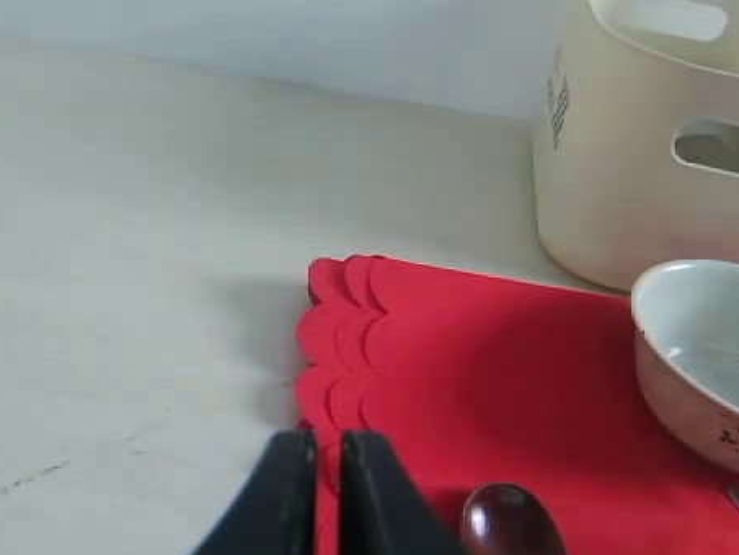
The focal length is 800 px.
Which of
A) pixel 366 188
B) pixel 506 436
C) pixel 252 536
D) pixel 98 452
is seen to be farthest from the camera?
pixel 366 188

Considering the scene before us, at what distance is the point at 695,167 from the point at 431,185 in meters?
0.183

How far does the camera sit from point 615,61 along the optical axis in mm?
423

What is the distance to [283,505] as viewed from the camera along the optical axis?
9.1cm

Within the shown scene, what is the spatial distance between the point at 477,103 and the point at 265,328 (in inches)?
13.55

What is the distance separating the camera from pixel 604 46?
43.1 centimetres

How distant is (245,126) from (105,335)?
25.1cm

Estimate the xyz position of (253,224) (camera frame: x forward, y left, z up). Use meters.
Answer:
(0.484, 0.070, 0.032)

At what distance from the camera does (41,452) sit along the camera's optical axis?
12.65 inches

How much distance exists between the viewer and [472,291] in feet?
1.388

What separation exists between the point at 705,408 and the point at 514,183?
0.890 ft

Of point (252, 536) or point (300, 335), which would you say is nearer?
point (252, 536)

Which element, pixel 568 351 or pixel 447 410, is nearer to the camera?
pixel 447 410

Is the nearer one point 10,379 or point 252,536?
point 252,536

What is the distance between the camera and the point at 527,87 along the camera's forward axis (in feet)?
2.168

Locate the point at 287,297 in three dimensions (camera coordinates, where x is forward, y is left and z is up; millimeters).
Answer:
(431, 44, -11)

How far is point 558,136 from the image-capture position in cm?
50.1

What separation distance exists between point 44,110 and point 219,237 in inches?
7.53

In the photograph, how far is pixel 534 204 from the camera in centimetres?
56.3

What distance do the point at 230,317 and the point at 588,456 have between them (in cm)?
18.4

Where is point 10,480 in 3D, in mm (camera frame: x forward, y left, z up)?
(309, 140, -79)

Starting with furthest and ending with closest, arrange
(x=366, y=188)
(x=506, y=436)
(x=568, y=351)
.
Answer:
(x=366, y=188)
(x=568, y=351)
(x=506, y=436)

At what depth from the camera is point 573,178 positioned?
47.5 centimetres
